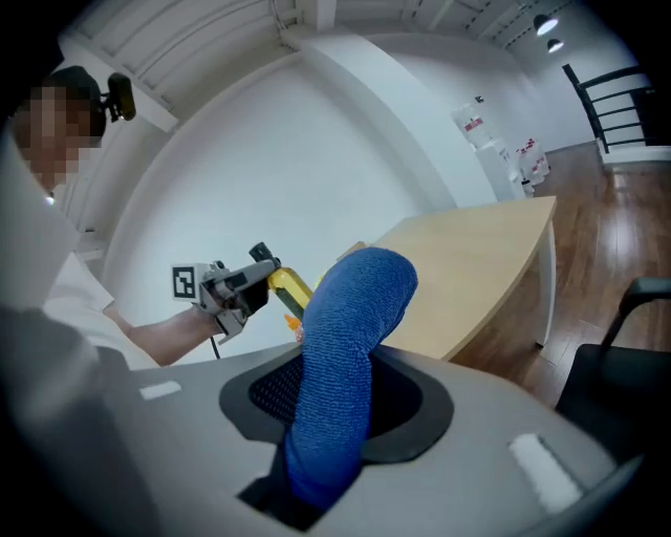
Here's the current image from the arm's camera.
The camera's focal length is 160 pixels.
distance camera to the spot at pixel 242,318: 0.26 meters
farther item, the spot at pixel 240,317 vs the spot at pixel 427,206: the spot at pixel 427,206
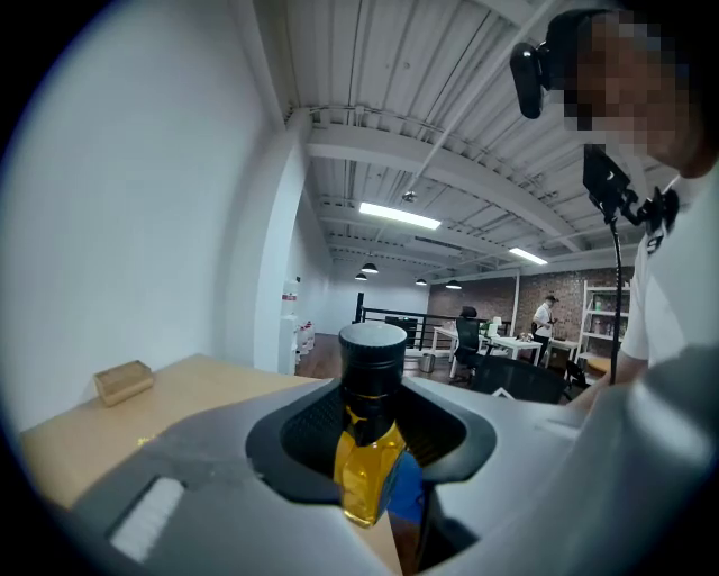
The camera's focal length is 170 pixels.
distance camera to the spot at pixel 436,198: 2.47 meters
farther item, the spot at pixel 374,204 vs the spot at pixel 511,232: the spot at pixel 511,232
